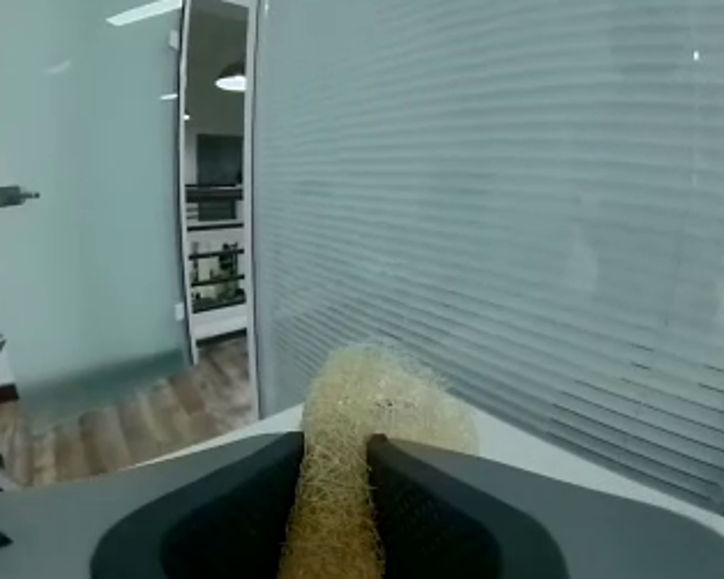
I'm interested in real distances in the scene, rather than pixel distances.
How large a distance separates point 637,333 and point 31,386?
6.239 feet

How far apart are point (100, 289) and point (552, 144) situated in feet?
5.581

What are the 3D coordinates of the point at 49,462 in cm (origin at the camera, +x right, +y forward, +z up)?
(-118.7, 99.6, -70.5)

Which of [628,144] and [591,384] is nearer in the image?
[628,144]

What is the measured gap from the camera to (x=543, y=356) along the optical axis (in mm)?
421

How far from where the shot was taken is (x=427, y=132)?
0.478m

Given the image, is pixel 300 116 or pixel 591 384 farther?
pixel 300 116

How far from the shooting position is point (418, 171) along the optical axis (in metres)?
0.505

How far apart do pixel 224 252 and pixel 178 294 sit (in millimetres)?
468

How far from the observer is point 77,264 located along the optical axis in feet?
3.983

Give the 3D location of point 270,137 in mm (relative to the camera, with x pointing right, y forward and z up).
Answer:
(-221, 782, 371)

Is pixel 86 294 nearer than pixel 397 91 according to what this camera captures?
No

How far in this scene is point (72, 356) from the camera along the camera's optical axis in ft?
4.136

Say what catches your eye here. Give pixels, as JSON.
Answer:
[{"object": "scrubber", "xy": [372, 400]}]

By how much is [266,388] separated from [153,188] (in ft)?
3.649

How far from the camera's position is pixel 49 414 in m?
1.186

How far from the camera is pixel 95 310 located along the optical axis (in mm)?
1323

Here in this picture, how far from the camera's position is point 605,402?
37.0 centimetres
